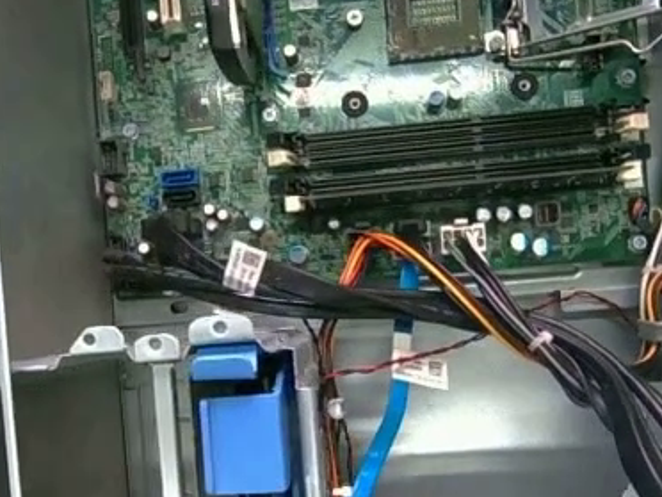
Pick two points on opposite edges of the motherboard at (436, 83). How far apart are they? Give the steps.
True size ~ 24.5 cm
Edge pixels: (98, 83), (643, 83)
Size in the image = 643 - 98 = 545 px
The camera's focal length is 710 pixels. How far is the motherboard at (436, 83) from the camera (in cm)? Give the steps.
Distance from the camera = focal length * true size / size in the image = 710 * 24.5 / 545 = 31.9 cm
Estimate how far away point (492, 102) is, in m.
0.315
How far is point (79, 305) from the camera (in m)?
0.295
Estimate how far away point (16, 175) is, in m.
0.243
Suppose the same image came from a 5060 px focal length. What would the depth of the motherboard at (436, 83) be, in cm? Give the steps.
Distance from the camera = focal length * true size / size in the image = 5060 * 24.5 / 545 = 227.5 cm
